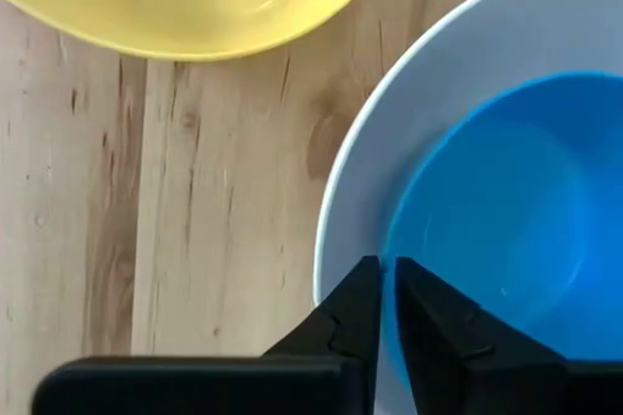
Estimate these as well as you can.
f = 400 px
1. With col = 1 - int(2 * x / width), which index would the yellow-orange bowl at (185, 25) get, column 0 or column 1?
Column 1
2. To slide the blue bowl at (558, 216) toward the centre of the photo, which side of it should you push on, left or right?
Right
